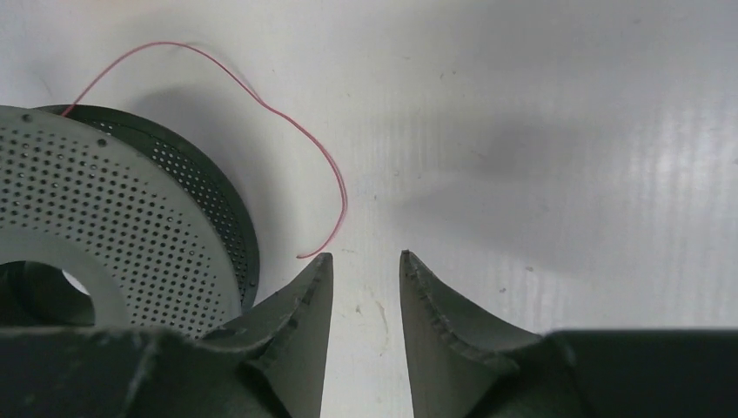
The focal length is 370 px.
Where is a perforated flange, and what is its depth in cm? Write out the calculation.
Position in the image: (101, 218)
Edge pixels: (77, 278), (151, 160)
Size in the image = √((151 - 77)² + (278 - 160)²) = 139 px
True size ≈ 7.1 cm
Distance = focal length · true size / size in the image = 370 · 7.1 / 139 = 18.9 cm
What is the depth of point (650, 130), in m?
0.14
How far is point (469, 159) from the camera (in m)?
0.17
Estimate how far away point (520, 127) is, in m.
0.16
